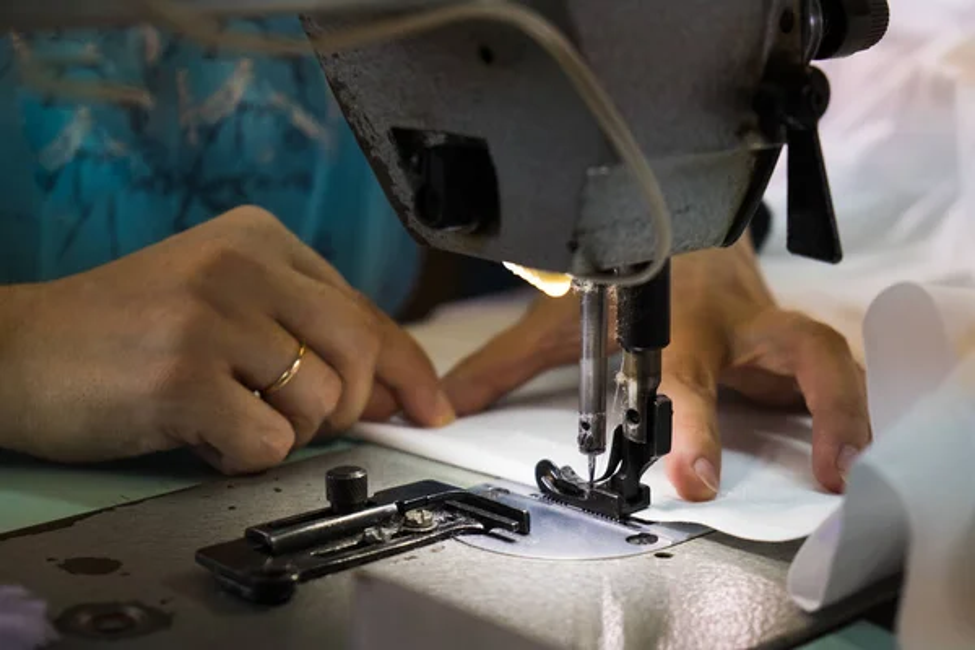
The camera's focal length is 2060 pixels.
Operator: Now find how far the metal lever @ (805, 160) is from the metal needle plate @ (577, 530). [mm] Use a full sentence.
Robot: Going straight from the metal needle plate @ (577, 530) to the metal lever @ (805, 160) covers 112 millimeters.
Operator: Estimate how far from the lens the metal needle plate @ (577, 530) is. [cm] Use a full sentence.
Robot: The depth of the metal needle plate @ (577, 530) is 51.5 centimeters.
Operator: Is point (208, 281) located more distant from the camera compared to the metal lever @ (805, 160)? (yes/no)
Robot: yes
